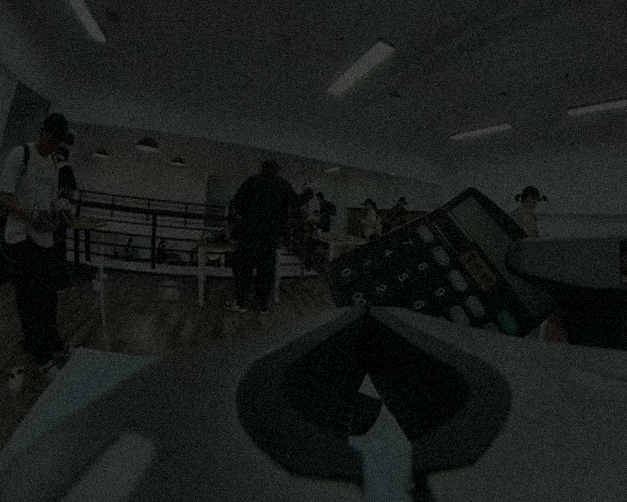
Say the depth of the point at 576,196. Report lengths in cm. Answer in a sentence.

The distance between the lens and the point at 576,196 is 229 cm.

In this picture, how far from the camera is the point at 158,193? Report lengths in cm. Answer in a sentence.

Relative to the camera, the point at 158,193 sits at a depth of 704 cm.

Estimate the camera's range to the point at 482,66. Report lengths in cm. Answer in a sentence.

Measured from the camera, the point at 482,66 is 183 cm away.

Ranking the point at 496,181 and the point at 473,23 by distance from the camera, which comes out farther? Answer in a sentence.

Of the two, the point at 496,181 and the point at 473,23, the farther is the point at 496,181.

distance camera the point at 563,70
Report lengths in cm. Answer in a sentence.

Looking through the camera, the point at 563,70 is about 117 cm away.

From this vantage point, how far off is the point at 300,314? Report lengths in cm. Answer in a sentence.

The point at 300,314 sits 276 cm from the camera.

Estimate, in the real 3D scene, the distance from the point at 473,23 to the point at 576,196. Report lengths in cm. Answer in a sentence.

From the point at 473,23 to the point at 576,196 it is 367 cm.

